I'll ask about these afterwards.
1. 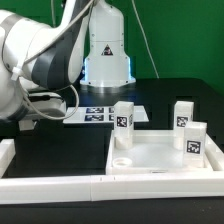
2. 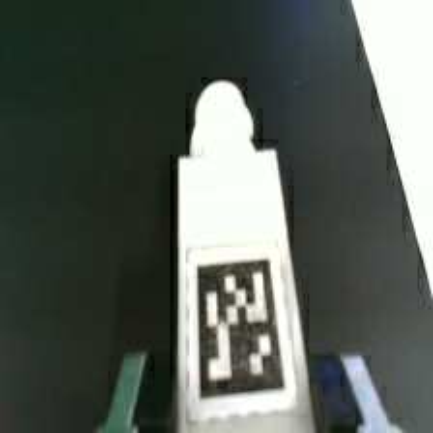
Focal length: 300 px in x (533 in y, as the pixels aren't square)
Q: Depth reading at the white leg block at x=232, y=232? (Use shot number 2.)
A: Its depth is about 8.5 cm.
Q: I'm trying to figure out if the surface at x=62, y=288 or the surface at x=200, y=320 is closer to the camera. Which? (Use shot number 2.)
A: Looks like the surface at x=200, y=320.
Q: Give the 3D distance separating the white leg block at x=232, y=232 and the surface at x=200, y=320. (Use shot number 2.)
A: Best guess: 1.9 cm.
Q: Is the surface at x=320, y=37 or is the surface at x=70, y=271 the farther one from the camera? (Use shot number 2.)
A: Looks like the surface at x=320, y=37.
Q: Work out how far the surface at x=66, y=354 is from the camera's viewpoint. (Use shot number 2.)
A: Around 10.1 cm.
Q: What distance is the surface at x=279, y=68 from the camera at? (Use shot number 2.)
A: Maybe 15.8 cm.
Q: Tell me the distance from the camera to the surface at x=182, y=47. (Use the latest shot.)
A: The depth is 15.9 cm.
